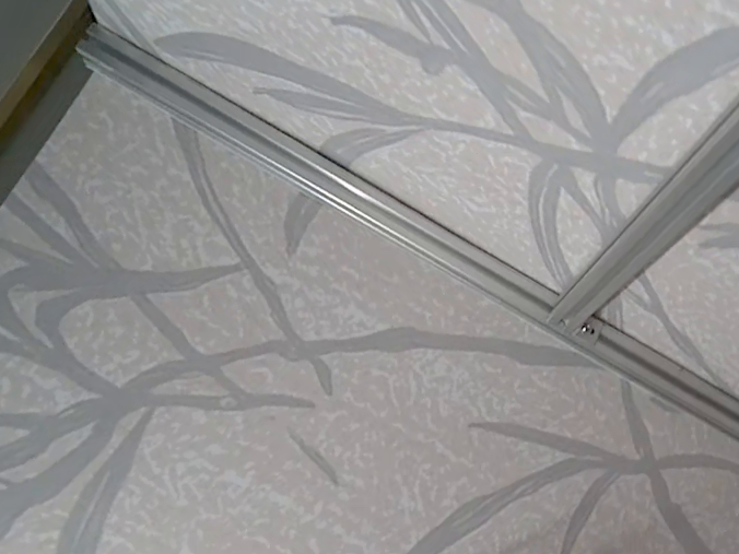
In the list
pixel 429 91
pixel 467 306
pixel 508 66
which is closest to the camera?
pixel 508 66

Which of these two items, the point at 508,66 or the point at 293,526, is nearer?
the point at 508,66

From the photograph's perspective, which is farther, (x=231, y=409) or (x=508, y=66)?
(x=231, y=409)

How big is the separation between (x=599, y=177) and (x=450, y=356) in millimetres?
280

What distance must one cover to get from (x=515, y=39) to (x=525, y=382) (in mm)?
380

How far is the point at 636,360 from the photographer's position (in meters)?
0.796

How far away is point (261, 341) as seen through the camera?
2.663ft

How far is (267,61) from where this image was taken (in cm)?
75.4

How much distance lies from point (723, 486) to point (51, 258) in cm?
75.0

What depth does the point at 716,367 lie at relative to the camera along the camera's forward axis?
0.747 meters

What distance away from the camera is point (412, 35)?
0.606 metres

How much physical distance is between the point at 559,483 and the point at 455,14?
46.2 cm

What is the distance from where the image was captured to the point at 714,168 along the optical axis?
1.520ft

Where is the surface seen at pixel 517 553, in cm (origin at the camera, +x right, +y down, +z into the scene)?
(15.9, 27.9, 75.0)

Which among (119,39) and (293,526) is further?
(119,39)

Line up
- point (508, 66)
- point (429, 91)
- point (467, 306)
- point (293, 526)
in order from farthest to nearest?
1. point (467, 306)
2. point (293, 526)
3. point (429, 91)
4. point (508, 66)

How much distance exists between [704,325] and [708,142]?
28.4 centimetres

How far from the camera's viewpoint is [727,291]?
62.8cm

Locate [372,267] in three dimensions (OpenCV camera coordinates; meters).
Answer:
(0.010, -0.005, 0.842)

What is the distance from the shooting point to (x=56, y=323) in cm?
80.9

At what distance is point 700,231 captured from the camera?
58.5 cm

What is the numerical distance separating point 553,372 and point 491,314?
9.4 centimetres

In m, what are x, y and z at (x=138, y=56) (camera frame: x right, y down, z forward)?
(-0.219, -0.199, 0.868)
